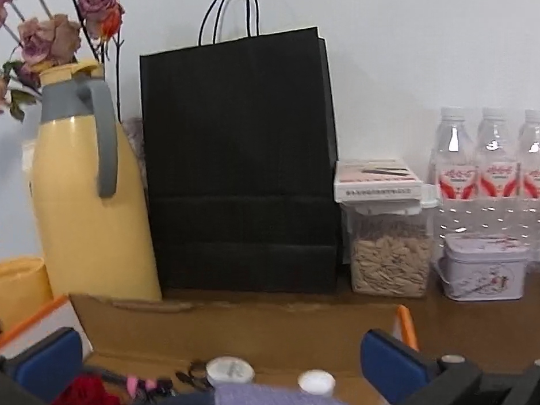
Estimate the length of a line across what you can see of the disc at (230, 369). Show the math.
Real size ≈ 4.2 cm
Endpoints: (204, 373), (252, 367)
Size in the image = sqrt((252 - 204)^2 + (373 - 367)^2) = 48 px
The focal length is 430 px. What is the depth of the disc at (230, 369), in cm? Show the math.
Depth = focal length * real size / size in the image = 430 * 4.2 / 48 = 37.6 cm
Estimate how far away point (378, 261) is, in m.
0.49
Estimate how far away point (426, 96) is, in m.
0.53
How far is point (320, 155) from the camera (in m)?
0.49
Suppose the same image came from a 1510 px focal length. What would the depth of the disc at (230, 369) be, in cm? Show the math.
Depth = focal length * real size / size in the image = 1510 * 4.2 / 48 = 132.1 cm
